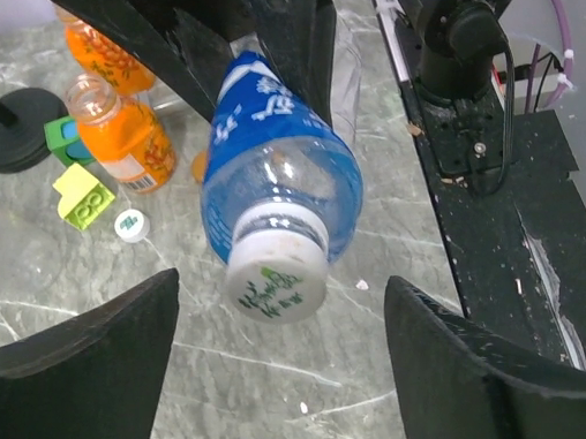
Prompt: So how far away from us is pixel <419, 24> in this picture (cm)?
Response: 33.2 cm

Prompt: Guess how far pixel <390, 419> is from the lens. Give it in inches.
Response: 12.7 in

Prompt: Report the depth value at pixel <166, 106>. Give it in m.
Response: 0.475 m

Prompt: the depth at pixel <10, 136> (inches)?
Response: 19.4 in

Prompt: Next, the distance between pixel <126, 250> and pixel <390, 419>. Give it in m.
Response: 0.275 m

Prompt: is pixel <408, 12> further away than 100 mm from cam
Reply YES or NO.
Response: YES

